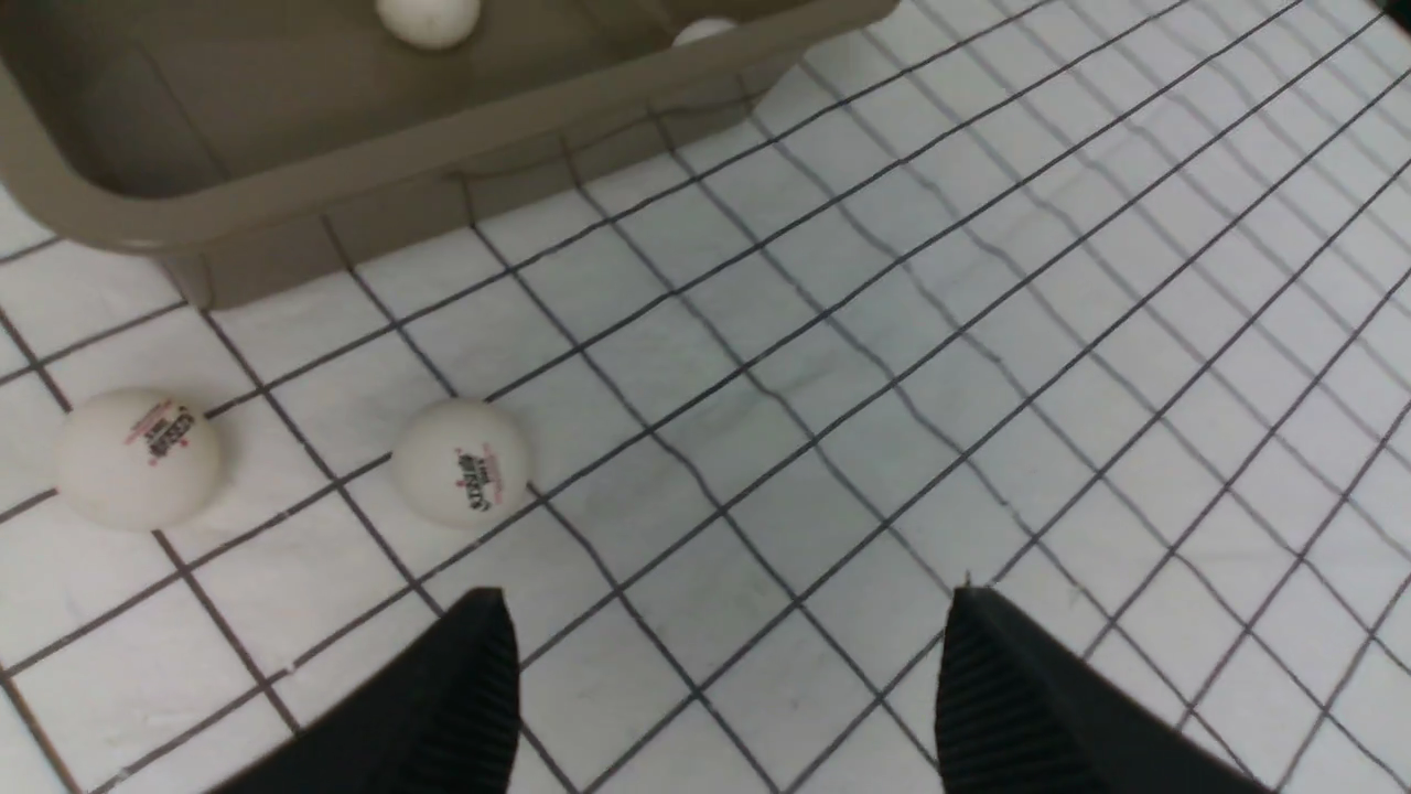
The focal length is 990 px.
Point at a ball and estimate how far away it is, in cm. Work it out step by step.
Location: (139, 442)
Endpoints: (138, 388), (138, 529)
Size in the image = 529 - 388 = 141 px
Real size ≈ 3.8 cm
Depth = focal length * real size / size in the image = 990 * 3.8 / 141 = 26.7 cm
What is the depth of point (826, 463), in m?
0.366
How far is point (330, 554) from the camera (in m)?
0.296
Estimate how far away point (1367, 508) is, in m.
0.446
